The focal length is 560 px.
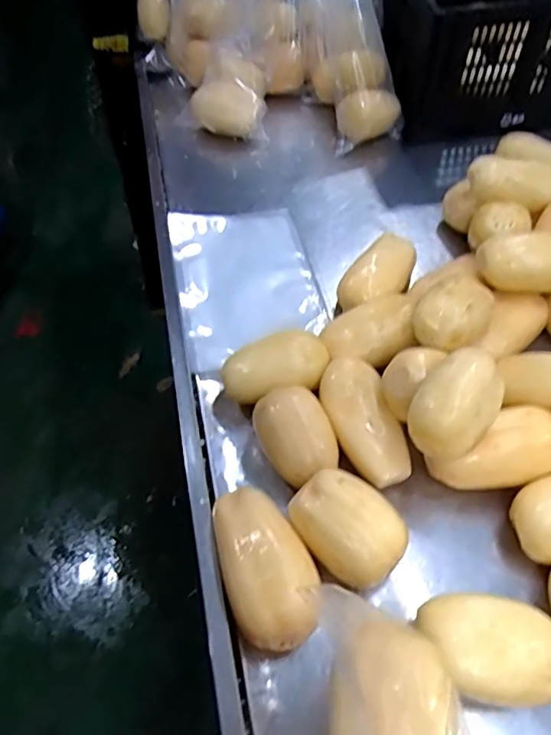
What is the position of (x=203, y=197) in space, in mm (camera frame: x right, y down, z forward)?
(-119, -284, 936)

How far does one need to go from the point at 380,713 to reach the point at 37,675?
1150mm

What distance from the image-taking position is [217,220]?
2.852 ft

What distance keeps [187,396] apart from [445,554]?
13.29 inches

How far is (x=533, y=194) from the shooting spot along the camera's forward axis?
771 mm

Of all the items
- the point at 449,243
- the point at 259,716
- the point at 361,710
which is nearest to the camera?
the point at 361,710

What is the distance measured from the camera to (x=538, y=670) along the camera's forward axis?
1.549 ft

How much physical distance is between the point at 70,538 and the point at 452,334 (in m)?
1.141

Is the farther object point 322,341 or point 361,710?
point 322,341

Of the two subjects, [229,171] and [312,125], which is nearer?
[229,171]

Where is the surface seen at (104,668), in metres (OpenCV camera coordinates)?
(-0.393, 0.692, 1.289)

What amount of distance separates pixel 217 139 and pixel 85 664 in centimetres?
116.1

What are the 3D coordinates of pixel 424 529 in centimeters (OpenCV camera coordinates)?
(16.0, 17.4, 60.3)

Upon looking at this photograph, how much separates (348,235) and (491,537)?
19.18 inches

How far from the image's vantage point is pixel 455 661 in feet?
1.567

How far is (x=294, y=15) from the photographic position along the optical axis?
3.318 ft

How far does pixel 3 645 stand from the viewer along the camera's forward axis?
1.263 meters

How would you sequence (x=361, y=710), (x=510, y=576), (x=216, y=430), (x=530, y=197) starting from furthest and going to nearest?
(x=530, y=197) → (x=216, y=430) → (x=510, y=576) → (x=361, y=710)

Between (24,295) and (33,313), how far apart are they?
0.074m

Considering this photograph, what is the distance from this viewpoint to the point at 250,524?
549 mm

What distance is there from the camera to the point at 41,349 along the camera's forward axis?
174.1 centimetres

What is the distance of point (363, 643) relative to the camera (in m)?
0.396

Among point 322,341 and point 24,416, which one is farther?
point 24,416
